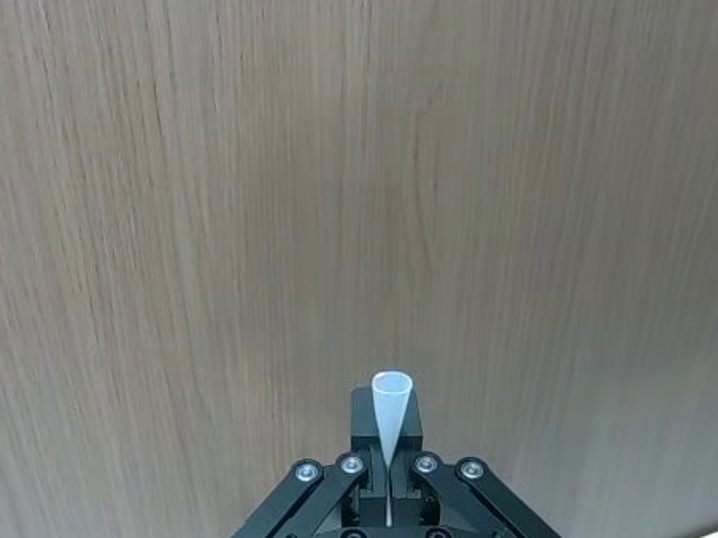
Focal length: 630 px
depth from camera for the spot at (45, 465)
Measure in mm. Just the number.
292
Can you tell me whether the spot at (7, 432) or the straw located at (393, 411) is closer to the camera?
straw located at (393, 411)
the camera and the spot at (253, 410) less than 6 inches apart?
no
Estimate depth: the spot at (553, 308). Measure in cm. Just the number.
36.5
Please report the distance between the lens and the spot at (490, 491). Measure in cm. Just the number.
15.1
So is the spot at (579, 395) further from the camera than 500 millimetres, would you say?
no
